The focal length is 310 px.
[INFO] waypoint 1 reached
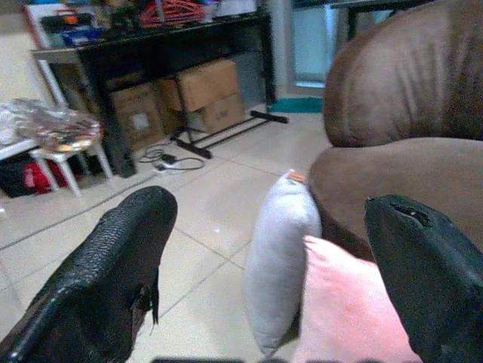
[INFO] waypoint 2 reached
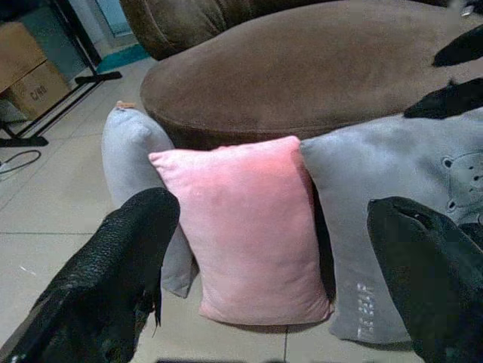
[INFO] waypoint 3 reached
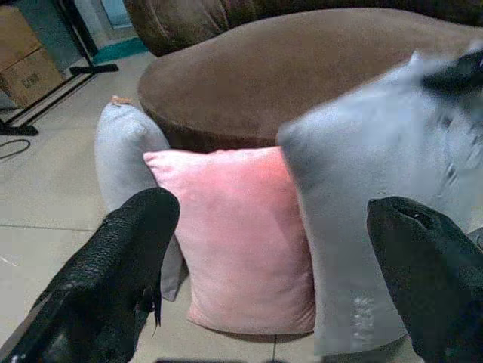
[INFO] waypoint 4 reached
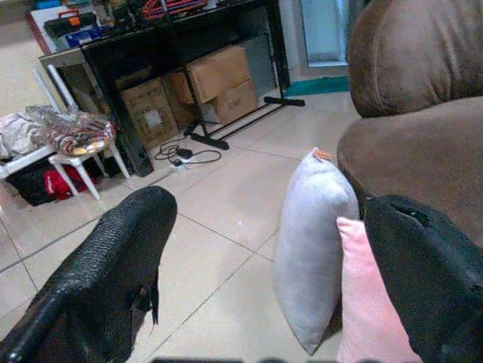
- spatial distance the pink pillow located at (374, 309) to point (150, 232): 50cm.
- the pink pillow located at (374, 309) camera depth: 48cm.
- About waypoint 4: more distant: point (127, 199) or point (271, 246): Point (271, 246).
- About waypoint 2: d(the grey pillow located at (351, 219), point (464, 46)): 23cm.
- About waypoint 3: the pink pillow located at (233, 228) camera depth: 46cm.
